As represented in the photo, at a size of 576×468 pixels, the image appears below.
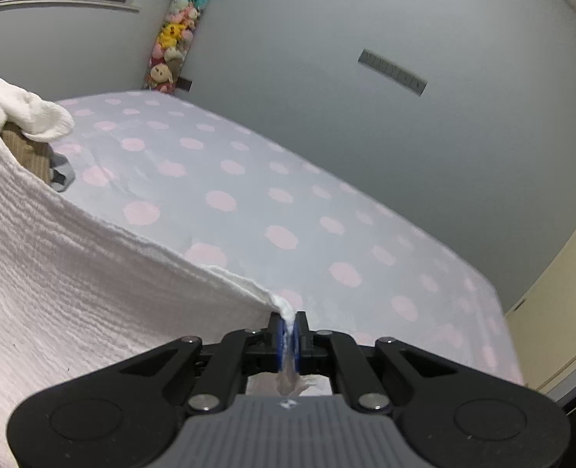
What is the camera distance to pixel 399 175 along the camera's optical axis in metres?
1.664

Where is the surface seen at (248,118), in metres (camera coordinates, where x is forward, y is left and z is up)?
(1.831, 0.269, 0.785)

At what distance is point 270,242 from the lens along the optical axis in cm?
55.5

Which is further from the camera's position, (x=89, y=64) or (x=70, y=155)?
(x=89, y=64)

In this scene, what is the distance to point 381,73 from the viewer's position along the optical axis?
1.470 meters

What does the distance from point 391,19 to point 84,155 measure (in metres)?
1.742

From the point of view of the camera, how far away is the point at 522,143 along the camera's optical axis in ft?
4.263

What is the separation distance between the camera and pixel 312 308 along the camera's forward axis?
1.512 ft

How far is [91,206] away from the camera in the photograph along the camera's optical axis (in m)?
0.413

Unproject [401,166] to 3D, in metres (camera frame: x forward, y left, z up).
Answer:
(1.644, -0.694, 0.419)

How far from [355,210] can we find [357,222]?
8.8cm

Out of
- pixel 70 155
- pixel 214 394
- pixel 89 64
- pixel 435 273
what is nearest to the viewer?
pixel 214 394

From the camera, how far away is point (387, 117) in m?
1.565

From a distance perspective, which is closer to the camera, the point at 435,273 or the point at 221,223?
the point at 221,223

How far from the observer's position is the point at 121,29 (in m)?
1.292

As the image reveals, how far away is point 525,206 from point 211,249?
1978 millimetres

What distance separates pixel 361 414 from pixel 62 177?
22.79 inches
